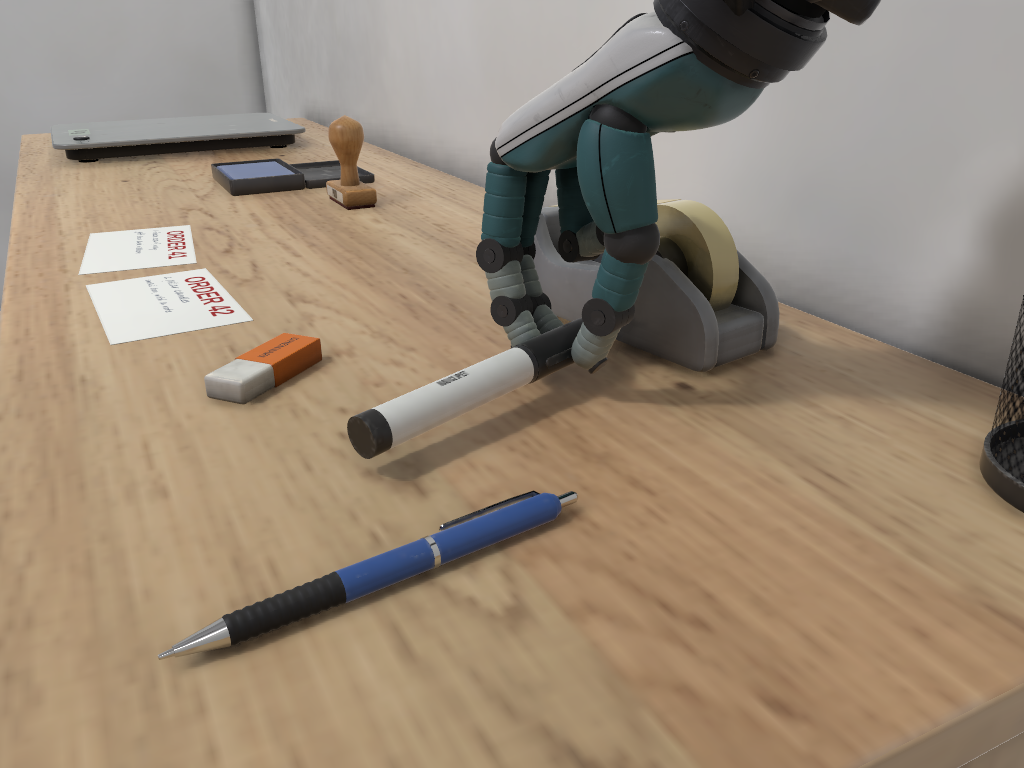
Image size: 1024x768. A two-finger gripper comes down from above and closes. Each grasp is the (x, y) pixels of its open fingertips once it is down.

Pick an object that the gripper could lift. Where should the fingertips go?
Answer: [[375, 552], [422, 600]]

